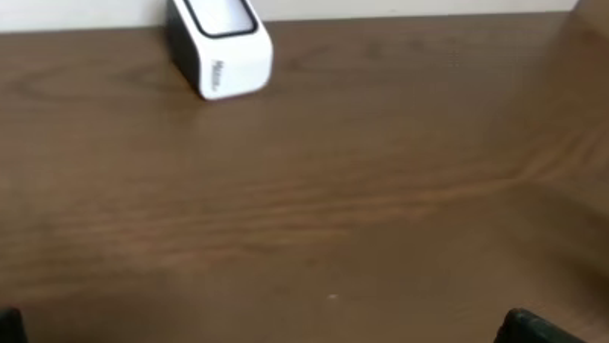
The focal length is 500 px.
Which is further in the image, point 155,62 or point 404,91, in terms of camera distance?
point 404,91

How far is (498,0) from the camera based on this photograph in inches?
34.96

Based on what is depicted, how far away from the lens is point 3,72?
1.544ft

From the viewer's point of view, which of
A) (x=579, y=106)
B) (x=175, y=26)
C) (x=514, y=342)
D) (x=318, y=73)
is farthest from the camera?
(x=579, y=106)

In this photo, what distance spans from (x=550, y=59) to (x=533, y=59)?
3.7 cm

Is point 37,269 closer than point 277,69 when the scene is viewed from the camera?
Yes

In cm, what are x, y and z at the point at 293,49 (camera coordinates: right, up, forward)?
(-1.5, 16.0, 64.4)

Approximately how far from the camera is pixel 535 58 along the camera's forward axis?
2.679 feet

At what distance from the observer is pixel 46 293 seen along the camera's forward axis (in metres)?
0.330

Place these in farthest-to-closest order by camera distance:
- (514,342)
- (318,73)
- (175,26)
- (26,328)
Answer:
(318,73) > (175,26) > (26,328) > (514,342)

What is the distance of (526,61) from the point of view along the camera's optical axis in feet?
2.621

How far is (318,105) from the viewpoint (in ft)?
1.870

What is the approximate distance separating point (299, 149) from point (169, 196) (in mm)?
149

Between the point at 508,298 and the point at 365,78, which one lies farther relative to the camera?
the point at 365,78

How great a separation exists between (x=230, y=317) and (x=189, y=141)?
0.187 metres

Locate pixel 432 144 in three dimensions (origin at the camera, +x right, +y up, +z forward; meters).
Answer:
(0.142, 0.030, 0.574)

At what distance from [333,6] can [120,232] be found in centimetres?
48.2

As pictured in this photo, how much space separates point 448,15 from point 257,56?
18.15 inches

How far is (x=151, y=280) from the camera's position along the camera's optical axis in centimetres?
36.0

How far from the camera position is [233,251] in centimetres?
39.9

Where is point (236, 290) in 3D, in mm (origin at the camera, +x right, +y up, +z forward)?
(-53, -91, 375)

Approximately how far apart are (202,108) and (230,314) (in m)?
0.237

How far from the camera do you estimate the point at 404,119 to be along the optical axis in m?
0.597
